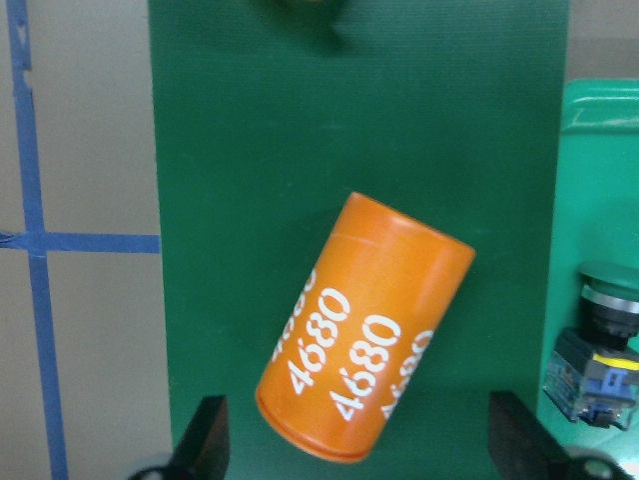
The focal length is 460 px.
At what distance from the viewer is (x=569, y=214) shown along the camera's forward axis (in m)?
0.240

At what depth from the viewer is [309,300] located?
0.489 ft

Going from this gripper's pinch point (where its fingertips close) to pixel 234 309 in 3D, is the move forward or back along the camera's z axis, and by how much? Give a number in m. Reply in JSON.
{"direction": "forward", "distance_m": 0.021}

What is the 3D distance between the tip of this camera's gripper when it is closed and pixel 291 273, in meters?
0.054

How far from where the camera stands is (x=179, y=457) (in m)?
0.112

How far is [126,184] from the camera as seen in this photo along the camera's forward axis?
0.244 meters

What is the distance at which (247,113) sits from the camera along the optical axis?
0.557ft

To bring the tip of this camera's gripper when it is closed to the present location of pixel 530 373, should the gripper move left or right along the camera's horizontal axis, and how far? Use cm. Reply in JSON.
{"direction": "right", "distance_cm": 7.1}

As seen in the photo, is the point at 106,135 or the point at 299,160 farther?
the point at 106,135

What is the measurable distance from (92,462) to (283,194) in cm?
21.2

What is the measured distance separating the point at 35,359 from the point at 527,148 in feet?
0.893

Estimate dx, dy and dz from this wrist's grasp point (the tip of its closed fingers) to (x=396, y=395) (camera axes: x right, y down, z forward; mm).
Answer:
(13, -8, -10)

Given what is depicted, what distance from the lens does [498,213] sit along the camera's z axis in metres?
0.173

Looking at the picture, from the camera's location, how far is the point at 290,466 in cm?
19.2

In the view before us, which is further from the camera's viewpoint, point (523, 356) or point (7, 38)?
point (7, 38)

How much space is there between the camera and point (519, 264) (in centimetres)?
17.6

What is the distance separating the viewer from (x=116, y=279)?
25.2 cm

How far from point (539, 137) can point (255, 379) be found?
0.465ft

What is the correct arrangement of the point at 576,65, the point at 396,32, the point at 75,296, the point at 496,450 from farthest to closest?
the point at 75,296 → the point at 576,65 → the point at 396,32 → the point at 496,450

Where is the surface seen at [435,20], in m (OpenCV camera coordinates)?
(0.040, -0.077, 0.164)

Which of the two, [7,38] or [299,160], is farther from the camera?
[7,38]

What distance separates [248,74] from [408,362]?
11.4 cm

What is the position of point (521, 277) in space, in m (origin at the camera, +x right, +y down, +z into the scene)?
(0.076, 0.014, 0.176)

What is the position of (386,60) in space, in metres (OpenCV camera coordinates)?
(0.023, -0.064, 0.166)

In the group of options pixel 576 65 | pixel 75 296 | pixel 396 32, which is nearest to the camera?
pixel 396 32

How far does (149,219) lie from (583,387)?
0.772 ft

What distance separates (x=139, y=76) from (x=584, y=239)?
24.5cm
